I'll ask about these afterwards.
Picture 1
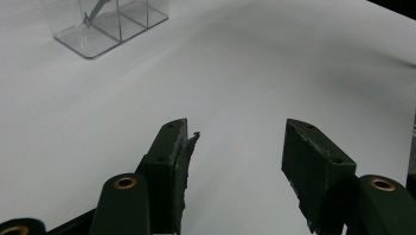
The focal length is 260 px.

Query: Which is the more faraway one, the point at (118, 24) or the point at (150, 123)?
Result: Ranking the point at (118, 24) and the point at (150, 123) by depth, the farther comes out as the point at (118, 24).
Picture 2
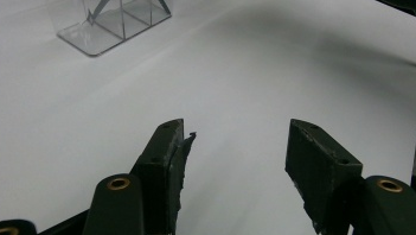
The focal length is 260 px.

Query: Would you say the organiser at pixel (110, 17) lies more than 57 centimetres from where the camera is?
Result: Nope
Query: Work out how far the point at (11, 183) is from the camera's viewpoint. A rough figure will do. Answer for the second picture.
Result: The image puts the point at (11, 183) at a depth of 18 centimetres.
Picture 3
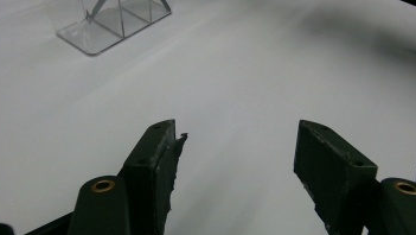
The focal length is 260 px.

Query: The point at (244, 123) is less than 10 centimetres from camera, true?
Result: Nope
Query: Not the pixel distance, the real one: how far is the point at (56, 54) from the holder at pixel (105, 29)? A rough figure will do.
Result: Measured in 3D, the distance from the point at (56, 54) to the holder at pixel (105, 29) is 5 centimetres.
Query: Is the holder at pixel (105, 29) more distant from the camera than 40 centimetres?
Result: Nope
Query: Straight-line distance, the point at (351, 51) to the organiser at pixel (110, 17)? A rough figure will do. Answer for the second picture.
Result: A string stretched from the point at (351, 51) to the organiser at pixel (110, 17) would measure 31 centimetres.
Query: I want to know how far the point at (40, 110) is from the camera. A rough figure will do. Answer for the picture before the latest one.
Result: The point at (40, 110) sits 22 centimetres from the camera.
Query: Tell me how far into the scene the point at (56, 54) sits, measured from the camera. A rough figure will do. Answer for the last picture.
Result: The point at (56, 54) is at a depth of 26 centimetres.
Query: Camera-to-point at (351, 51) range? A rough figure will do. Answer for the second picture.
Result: From where the picture was taken, the point at (351, 51) is about 35 centimetres away.
